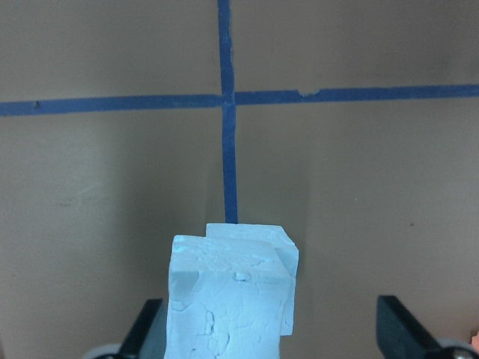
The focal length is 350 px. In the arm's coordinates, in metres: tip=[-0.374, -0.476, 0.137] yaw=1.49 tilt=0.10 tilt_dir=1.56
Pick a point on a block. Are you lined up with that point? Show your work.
Block: pixel (228, 284)
Spot straight below the gripper: (257, 275)
Offset right in the picture ≈ -0.017 m
Offset up in the picture ≈ -0.004 m
Picture right, in the arm's axes = (cos(yaw), sin(yaw)) = (cos(1.49), sin(1.49)) = (0.081, 0.997)
Picture up, in the arm's axes = (-sin(yaw), cos(yaw)) = (-0.997, 0.081)
Move = offset right × picture right + offset up × picture up = -0.017 × (0.081, 0.997) + (-0.004) × (-0.997, 0.081) = (0.003, -0.017) m
Goal = tip + move = (-0.374, -0.476) + (0.003, -0.017) = (-0.371, -0.493) m
Length of the move = √(0.003² + (-0.017)²) = 0.017 m
Lined up (within 0.02 m)? 0.017 < 0.02, so yes
